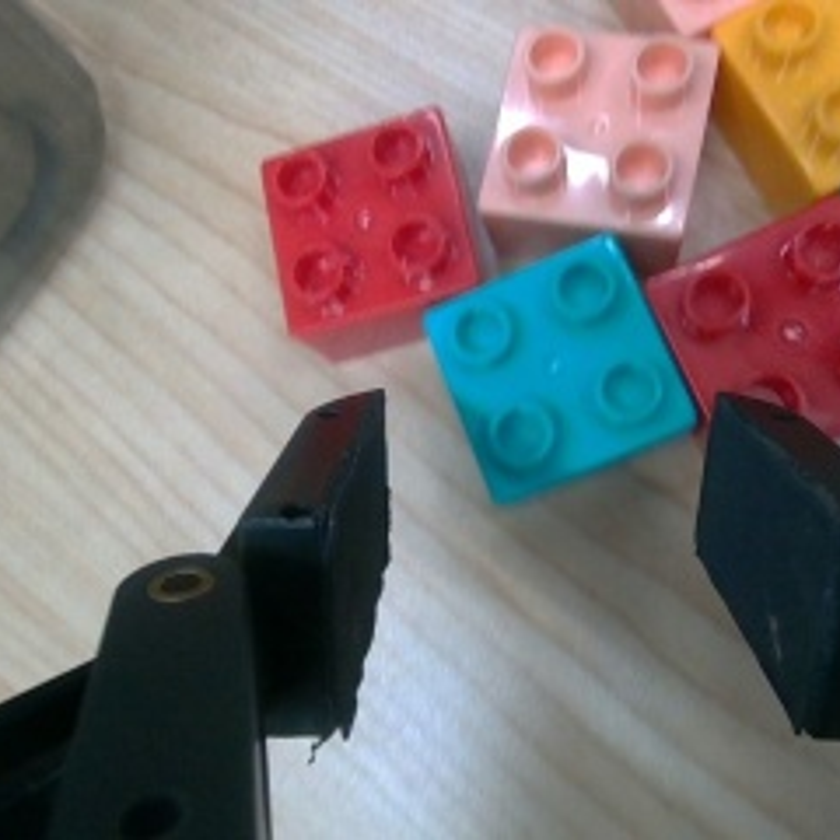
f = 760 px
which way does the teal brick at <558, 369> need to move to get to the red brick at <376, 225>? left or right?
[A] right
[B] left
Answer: [B] left
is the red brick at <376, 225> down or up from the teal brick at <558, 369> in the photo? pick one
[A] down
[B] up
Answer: [B] up
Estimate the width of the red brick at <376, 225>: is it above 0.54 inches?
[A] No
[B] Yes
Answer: [B] Yes
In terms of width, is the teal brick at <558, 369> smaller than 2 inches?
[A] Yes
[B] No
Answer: [A] Yes
